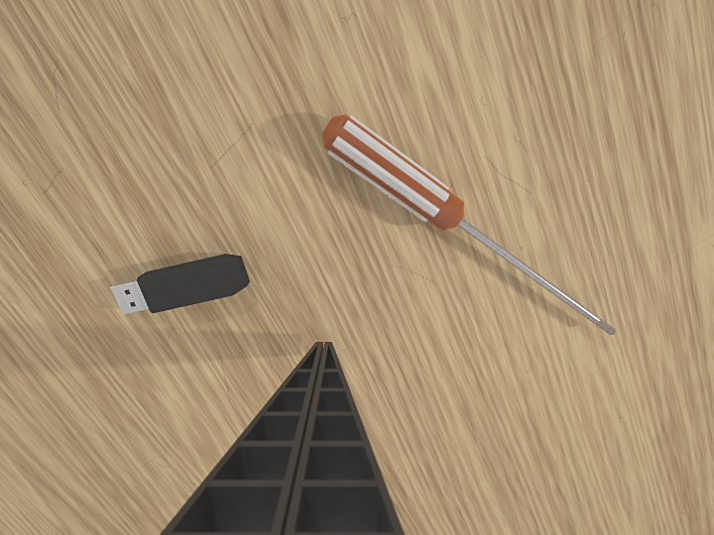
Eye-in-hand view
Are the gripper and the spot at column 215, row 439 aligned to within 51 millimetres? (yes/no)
No
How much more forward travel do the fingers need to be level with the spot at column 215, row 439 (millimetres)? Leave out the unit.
6
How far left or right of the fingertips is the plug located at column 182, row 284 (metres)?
0.053 left
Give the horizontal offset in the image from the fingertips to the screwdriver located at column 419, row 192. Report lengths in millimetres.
35 right
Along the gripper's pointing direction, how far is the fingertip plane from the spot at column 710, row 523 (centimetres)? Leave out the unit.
1.5
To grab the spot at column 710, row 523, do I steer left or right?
right
